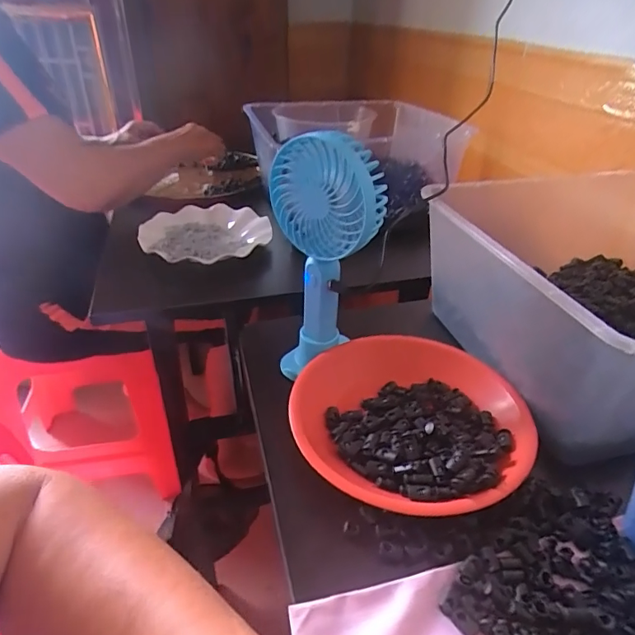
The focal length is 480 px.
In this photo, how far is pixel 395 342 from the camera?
1.547 feet

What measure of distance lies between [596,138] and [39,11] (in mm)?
1184

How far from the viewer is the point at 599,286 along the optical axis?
1.725 ft

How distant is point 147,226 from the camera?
26.65 inches

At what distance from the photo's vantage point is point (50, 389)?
1510 mm

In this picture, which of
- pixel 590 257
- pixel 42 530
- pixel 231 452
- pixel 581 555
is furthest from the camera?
pixel 231 452

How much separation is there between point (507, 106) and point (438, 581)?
0.767m

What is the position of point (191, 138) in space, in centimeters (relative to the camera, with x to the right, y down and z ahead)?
(-22.9, -32.4, 86.3)

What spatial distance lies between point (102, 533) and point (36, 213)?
0.600m

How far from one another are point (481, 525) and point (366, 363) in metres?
0.179

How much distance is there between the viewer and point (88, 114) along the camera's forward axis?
1.387 metres

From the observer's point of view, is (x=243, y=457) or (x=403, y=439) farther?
(x=243, y=457)

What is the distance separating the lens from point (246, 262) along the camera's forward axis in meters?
0.649

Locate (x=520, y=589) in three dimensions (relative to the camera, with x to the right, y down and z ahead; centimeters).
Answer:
(12.6, 16.9, 29.6)

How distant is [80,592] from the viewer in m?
0.245

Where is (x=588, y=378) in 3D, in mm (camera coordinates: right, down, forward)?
(186, 42, 326)

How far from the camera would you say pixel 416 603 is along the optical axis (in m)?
0.288

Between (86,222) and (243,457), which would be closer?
(86,222)

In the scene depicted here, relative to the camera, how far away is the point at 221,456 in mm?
1224

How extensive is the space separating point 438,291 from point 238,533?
67.0 centimetres

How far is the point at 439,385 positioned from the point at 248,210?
1.434ft

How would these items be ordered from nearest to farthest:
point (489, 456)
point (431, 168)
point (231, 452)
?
point (489, 456)
point (431, 168)
point (231, 452)

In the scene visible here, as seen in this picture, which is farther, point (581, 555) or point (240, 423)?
point (240, 423)
